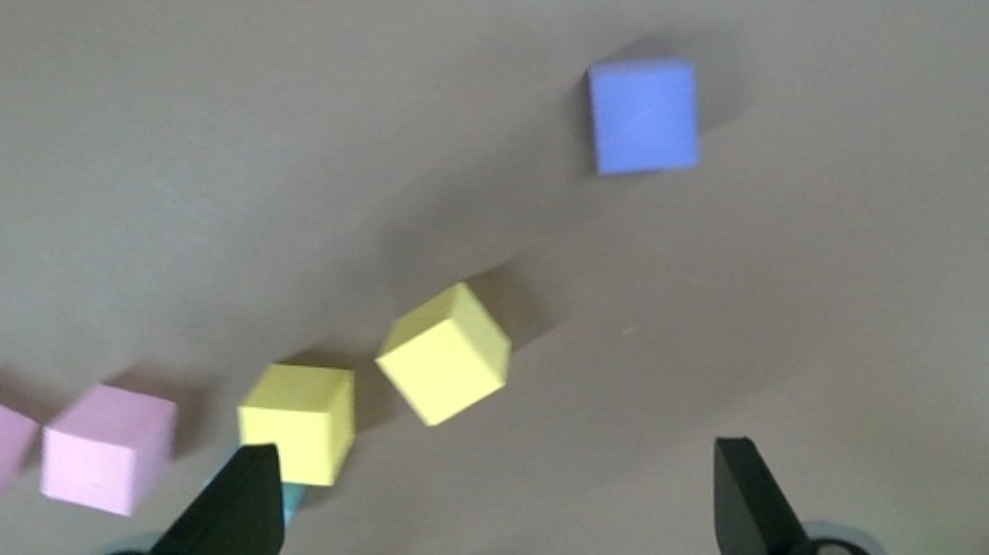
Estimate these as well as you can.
**Question:** Which way in the image would the yellow block at pixel column 444, row 355 need to slide to cover the pink block at pixel column 108, row 449, right or left?
**Answer:** left

**Question:** Exchanging the blue cube at pixel column 647, row 125 with the pink block at pixel column 108, row 449, does the blue cube at pixel column 647, row 125 travel toward the image's left or right side?
**Answer:** left

**Question:** Would pushing the yellow block at pixel column 444, row 355 away from the blue cube at pixel column 647, row 125 send it rightward in this image?
**Answer:** no

